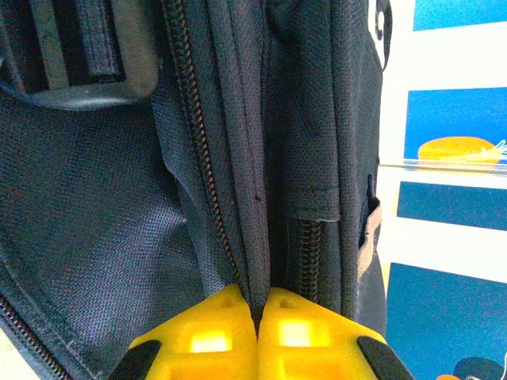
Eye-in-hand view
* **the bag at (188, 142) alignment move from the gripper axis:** left by 19 millimetres / up by 47 millimetres
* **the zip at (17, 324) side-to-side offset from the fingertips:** left by 65 millimetres
